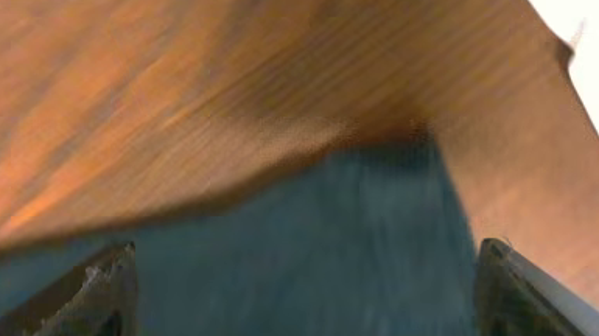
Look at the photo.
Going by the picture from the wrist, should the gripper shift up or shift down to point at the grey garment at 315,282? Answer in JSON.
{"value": "down"}
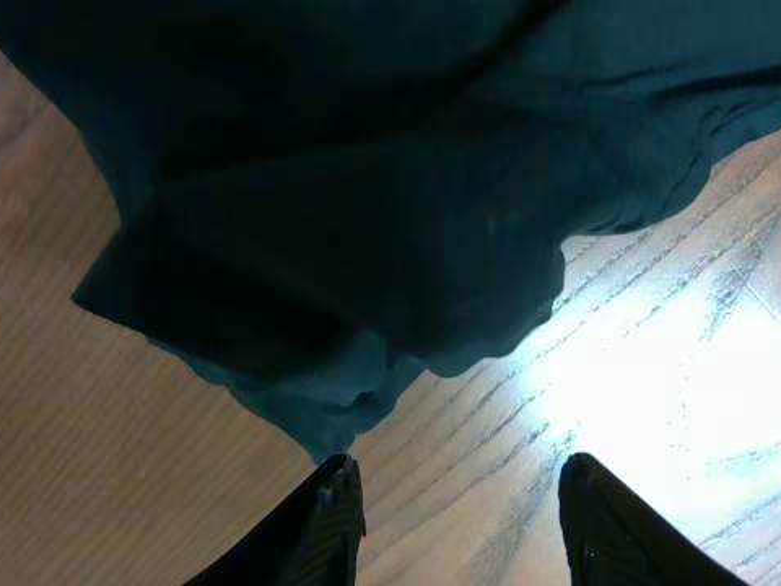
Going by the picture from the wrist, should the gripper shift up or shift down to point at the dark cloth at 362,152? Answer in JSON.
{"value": "up"}
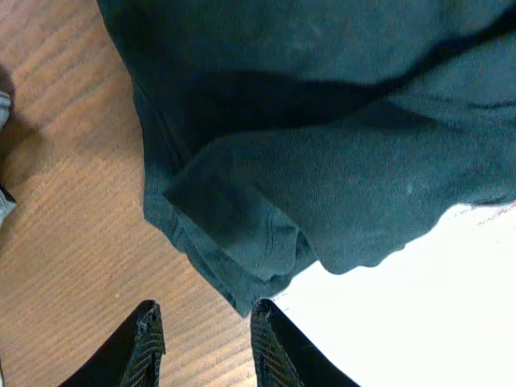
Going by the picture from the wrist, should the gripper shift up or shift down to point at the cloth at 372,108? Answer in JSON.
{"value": "up"}
